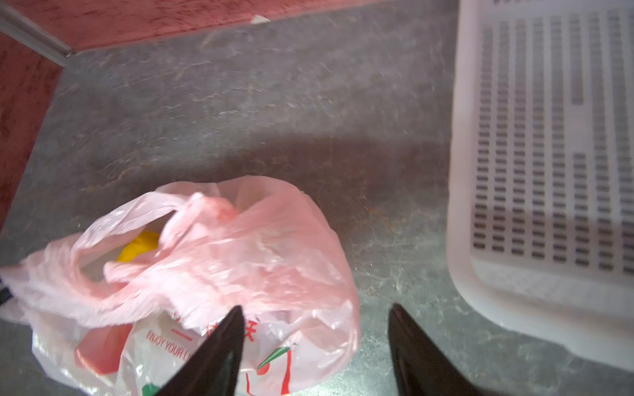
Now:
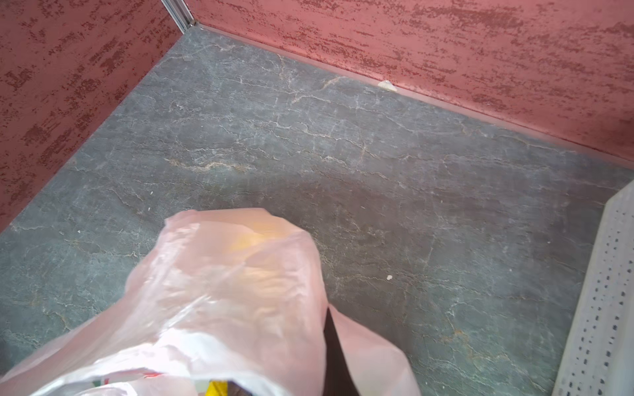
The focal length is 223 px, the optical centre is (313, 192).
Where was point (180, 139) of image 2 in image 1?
[89, 164]
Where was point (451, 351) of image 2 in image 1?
[371, 230]
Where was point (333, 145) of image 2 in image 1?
[222, 100]
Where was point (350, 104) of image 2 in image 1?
[227, 54]
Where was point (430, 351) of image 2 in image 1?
[352, 239]
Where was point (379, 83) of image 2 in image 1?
[251, 21]
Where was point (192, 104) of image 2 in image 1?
[90, 127]
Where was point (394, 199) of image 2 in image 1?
[288, 121]
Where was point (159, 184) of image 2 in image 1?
[83, 214]
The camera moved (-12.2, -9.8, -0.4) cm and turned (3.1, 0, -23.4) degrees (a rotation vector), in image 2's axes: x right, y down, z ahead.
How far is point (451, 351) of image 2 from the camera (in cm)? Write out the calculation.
Match in image 1: (371, 230)
Lens distortion: small, but non-square pixels can throw off triangulation
Depth ≈ 26.4 cm
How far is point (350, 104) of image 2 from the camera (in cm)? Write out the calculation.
Match in image 1: (227, 54)
Lens distortion: small, but non-square pixels can throw off triangulation
Depth ≈ 41.1 cm
